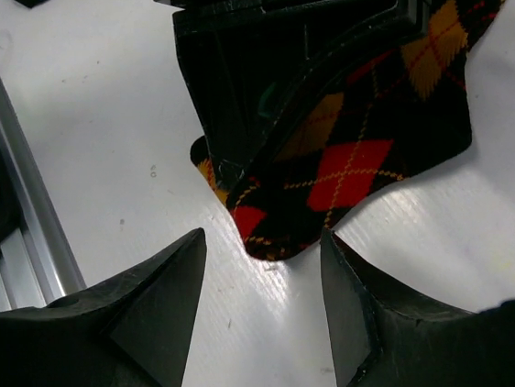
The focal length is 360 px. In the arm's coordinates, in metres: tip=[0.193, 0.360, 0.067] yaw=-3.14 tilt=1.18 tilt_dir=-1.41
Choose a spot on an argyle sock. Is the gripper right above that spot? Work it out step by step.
Argyle sock: at (396, 119)
Spot straight below the gripper: (286, 249)
Offset right in the picture: about 0.057 m
Offset up in the picture: about 0.067 m
Picture right, in the arm's axes = (cos(yaw), sin(yaw)) = (cos(-3.14), sin(-3.14)) = (-1.000, -0.002)
Picture up, in the arm's axes = (-sin(yaw), cos(yaw)) = (0.002, -1.000)
Move = offset right * picture right + offset up * picture up = 0.057 * (-1.000, -0.002) + 0.067 * (0.002, -1.000) = (-0.057, -0.067) m
New position = tip + move = (0.193, 0.360) + (-0.057, -0.067) = (0.136, 0.293) m
Length of the move = sqrt((-0.057)^2 + (-0.067)^2) = 0.088 m
Lined up (within 0.02 m)? 0.088 >= 0.02, so no
